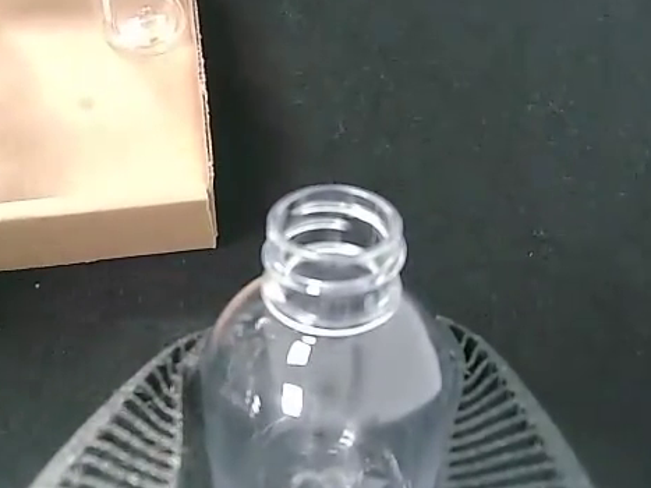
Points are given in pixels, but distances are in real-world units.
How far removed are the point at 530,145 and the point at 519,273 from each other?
0.063 metres

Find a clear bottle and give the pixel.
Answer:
(333, 269)

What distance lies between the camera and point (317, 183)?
27.8 centimetres

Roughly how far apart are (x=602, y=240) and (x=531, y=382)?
7.3 cm

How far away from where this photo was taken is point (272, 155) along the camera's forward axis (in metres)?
0.283

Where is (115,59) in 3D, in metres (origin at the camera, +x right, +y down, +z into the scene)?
(-0.097, -0.085, 0.294)

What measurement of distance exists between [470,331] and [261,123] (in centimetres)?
13.0

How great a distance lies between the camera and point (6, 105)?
0.925ft

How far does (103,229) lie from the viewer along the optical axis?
23.2 centimetres

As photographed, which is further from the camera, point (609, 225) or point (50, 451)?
point (609, 225)

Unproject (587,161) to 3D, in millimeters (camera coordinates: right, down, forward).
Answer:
(119, -38, 290)

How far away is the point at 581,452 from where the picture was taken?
243 mm

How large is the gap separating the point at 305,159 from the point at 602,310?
0.464 feet

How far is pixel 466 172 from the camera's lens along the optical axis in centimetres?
28.5

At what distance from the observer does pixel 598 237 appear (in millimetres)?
276

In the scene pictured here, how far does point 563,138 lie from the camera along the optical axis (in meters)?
0.293

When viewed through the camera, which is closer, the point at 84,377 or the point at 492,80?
the point at 84,377
